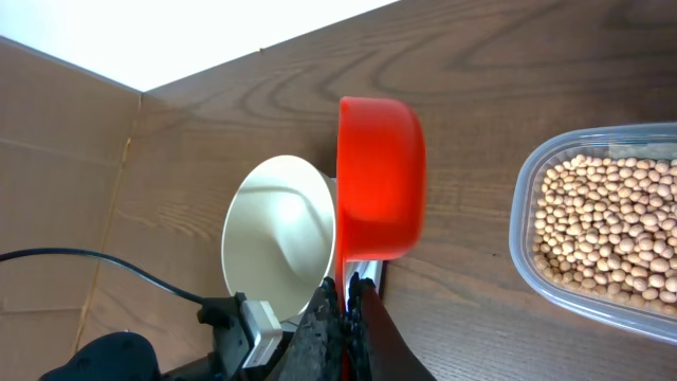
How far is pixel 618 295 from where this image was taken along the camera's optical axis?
204 millimetres

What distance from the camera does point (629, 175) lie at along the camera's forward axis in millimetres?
220

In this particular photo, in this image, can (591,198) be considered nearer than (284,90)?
Yes

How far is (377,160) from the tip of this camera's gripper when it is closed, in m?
0.04

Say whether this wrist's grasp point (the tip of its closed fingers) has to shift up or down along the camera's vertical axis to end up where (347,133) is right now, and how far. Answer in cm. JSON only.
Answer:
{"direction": "up", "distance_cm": 5.0}

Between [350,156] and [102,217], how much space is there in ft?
3.39

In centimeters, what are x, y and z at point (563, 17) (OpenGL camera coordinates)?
(20.8, 15.6, -31.0)

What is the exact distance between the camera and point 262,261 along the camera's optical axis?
0.41 m

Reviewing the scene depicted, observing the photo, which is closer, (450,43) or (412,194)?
(412,194)

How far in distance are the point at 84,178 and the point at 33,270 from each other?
242 mm

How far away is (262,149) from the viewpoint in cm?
55.3

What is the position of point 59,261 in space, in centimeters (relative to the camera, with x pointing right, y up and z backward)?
(-68.7, -18.3, -84.8)

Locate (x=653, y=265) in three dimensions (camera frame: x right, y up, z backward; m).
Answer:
(0.185, -0.045, -0.198)

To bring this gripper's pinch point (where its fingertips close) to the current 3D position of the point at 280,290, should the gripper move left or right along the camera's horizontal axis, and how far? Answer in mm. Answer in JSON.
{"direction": "left", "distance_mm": 61}

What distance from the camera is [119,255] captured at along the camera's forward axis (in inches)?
32.92

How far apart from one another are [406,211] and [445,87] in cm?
31.7

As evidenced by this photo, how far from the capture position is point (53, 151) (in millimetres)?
824

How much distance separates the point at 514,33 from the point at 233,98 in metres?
0.48

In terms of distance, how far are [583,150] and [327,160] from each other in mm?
290

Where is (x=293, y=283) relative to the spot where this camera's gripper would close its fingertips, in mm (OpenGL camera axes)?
(-48, -73, -298)

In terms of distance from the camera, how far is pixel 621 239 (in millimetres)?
211

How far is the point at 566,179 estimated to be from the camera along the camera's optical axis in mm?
241

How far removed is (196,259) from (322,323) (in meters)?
0.60

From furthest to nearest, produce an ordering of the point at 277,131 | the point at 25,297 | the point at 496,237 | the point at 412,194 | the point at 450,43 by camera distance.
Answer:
the point at 25,297
the point at 277,131
the point at 450,43
the point at 496,237
the point at 412,194

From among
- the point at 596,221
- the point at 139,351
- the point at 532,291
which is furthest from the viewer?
the point at 532,291

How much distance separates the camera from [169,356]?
1.980 feet
